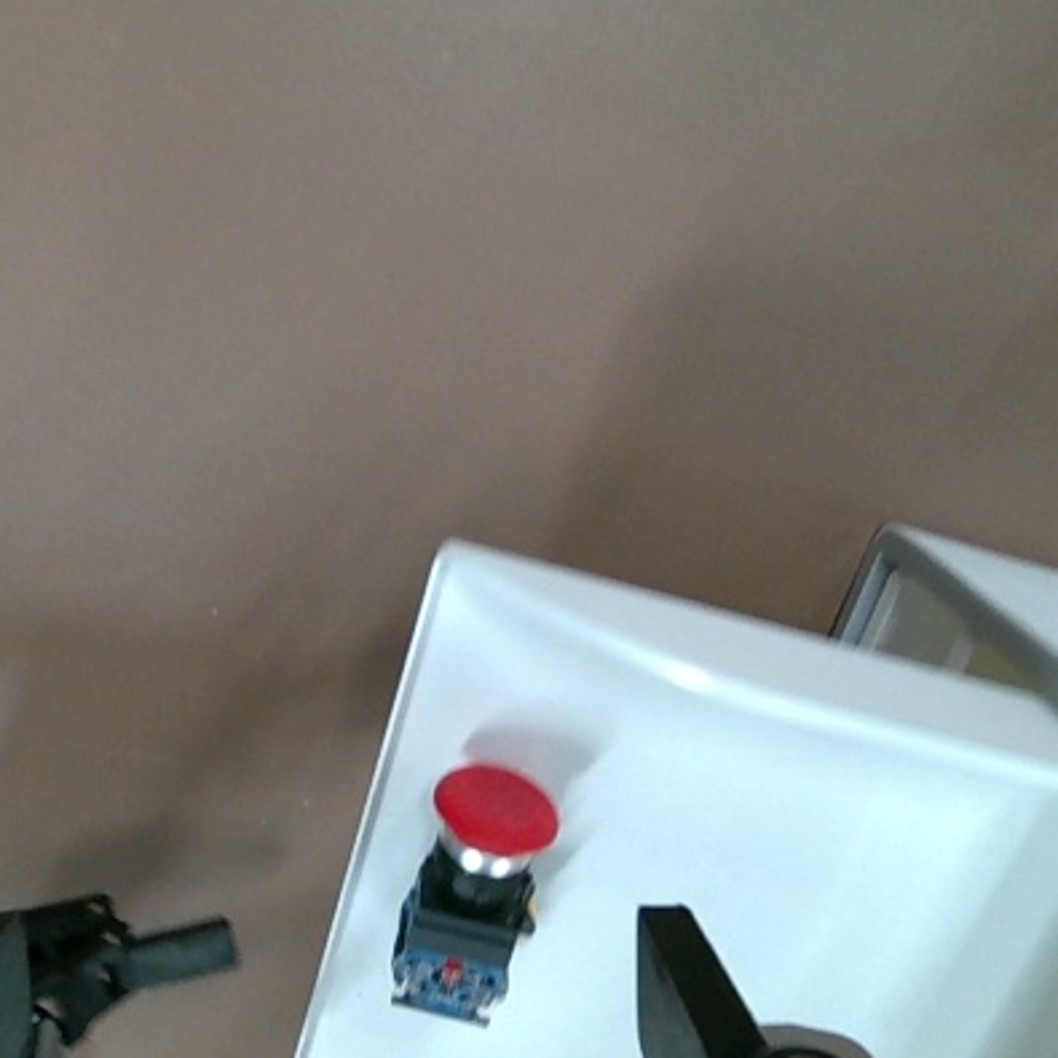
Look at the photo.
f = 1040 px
What is the Euclidean distance between the drawer at (823,815) and the button at (475,890) (centimetres)? A rough figure will do. Spell it out.
Answer: eleven centimetres
Grasp planning: width of the button (centimetres)? A rough figure will do. Spell it out.
Answer: four centimetres
What depth does the camera see the button at (centimetres)? A rough figure will do. Spell it out.
Answer: thirty-two centimetres
